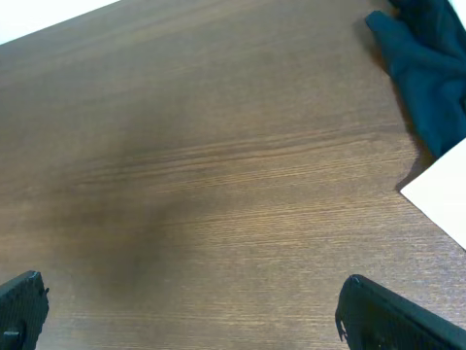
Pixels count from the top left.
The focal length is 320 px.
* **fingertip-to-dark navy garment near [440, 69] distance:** 35.8 centimetres
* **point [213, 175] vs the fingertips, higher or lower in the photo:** higher
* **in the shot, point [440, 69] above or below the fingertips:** above
